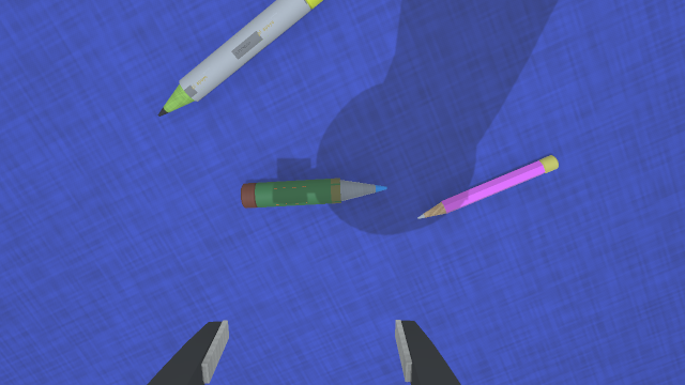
Input: Given the gripper's current pointing direction, how far ahead of the fingertips is the marker at pixel (238,51)? Use a full sentence.
Output: The gripper's remaining advance to be level with the marker at pixel (238,51) is 13.7 cm.
Input: What's the planar correction from the current tool axis to the pencil at pixel (493,186)? Use a full sentence.
Output: To point right at the pencil at pixel (493,186), I need to shift 12.0 cm right and 1.9 cm up.
Input: Which horizontal and vertical shift centers the end effector on the marker at pixel (238,51)? Use a full sentence.
Output: The end effector points straight at the marker at pixel (238,51) after shifting 5.4 cm left and 10.9 cm up.
Input: How far off are the gripper fingertips from the marker at pixel (303,193)? Use a full sentence.
Output: The marker at pixel (303,193) lies roughly 13.7 cm from the fingertips.
Input: Point (332,196) within 24 cm of the fingers' ends?
Output: yes
Input: Sideways and up-down adjustment to point the claw at point (542,175)? Use a full sentence.
Output: For the TCP to aim directly at point (542,175), the required in-plane correction is 15.8 cm right and 2.4 cm up.
Input: Checking alignment with point (100,281): does the arm go left or right? Use a full sentence.
Output: The lateral correction needed for point (100,281) is to the left.
Input: Ignoring left-right and up-down, how far ahead of the fingers along the gripper's axis is the pencil at pixel (493,186)? Use a full sentence.
Output: The approach depth from the fingertips to the pencil at pixel (493,186) is about 14.1 cm.
